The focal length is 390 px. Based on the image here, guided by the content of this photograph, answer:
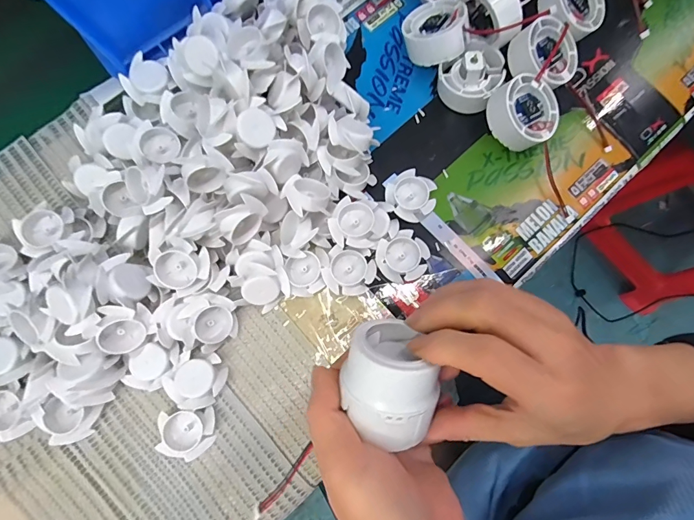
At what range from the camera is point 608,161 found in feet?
1.013

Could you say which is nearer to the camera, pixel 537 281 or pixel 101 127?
pixel 101 127

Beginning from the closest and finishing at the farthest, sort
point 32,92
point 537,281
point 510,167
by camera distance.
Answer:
1. point 510,167
2. point 32,92
3. point 537,281

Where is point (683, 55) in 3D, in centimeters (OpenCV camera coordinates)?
(29.9, -18.2, 31.7)

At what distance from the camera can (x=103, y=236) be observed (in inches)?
12.87

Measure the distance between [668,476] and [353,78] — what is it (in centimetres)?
35.1

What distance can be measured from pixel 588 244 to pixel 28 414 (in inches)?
43.44

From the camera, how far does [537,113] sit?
296mm

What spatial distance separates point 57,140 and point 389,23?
29.4cm

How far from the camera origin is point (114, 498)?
30.1 cm

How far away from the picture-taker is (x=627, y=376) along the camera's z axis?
0.692 ft

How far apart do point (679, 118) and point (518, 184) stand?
6.18 inches

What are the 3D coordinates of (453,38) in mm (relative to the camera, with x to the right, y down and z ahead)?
(87, -178, 308)

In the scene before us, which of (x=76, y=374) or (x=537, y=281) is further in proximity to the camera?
(x=537, y=281)

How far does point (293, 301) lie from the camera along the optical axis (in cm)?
31.7

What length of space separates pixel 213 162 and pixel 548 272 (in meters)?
0.933

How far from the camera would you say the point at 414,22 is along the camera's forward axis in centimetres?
32.3

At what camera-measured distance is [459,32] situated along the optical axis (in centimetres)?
30.6

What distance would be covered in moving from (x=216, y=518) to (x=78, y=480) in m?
0.103

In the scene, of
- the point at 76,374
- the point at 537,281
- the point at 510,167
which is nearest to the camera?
the point at 76,374

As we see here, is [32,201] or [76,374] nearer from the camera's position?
[76,374]

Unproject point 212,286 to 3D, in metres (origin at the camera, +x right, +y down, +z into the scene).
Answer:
(-0.095, 0.019, 0.298)

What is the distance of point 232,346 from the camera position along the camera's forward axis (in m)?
0.316
